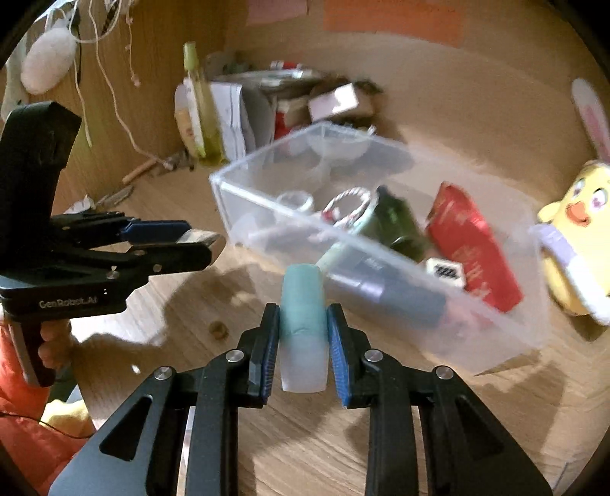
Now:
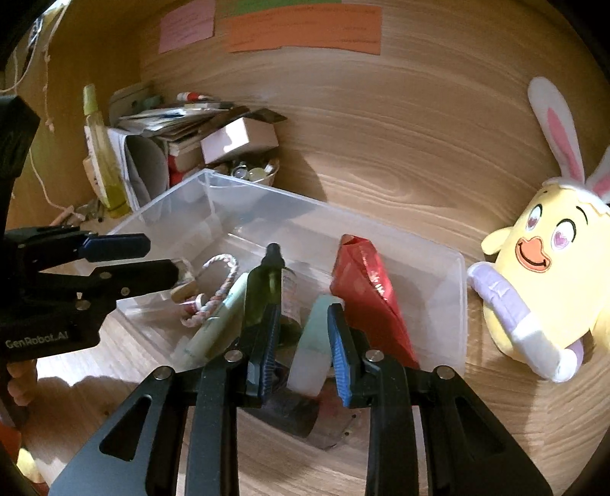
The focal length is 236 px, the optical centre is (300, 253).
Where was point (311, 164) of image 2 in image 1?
[404, 131]
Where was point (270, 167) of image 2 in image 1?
[372, 129]
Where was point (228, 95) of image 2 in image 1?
[324, 67]
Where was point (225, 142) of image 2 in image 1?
[334, 104]
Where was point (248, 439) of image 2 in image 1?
[375, 345]
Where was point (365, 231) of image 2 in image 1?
[462, 180]
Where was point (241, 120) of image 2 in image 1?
[349, 86]
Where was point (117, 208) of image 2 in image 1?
[210, 158]
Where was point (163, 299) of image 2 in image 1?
[293, 221]
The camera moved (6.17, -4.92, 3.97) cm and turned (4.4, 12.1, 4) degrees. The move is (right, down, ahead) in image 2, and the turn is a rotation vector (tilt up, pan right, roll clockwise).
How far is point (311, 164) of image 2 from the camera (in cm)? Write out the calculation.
Match in image 1: (404, 131)
Lens distortion: too large to triangulate
Estimated depth ≈ 29.8 cm
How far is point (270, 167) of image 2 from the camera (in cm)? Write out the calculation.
Match in image 1: (372, 129)
Lens distortion: too large to triangulate
Estimated depth ≈ 26.7 cm
